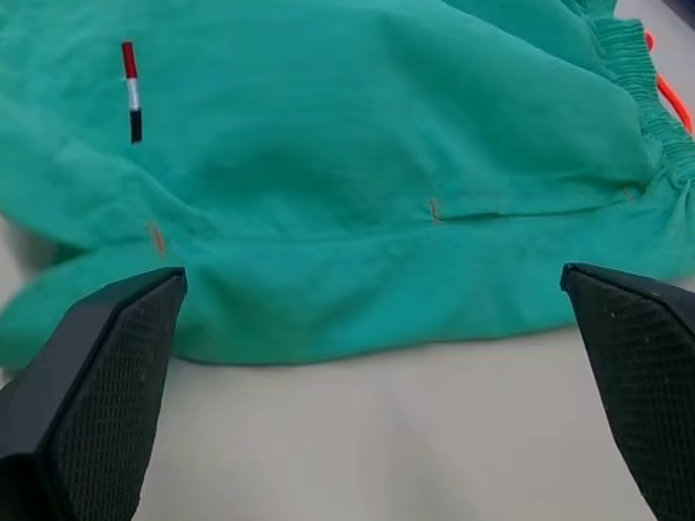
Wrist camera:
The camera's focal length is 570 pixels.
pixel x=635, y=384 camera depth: 0.08m
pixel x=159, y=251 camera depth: 0.14m
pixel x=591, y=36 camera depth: 0.32m
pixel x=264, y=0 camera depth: 0.21m
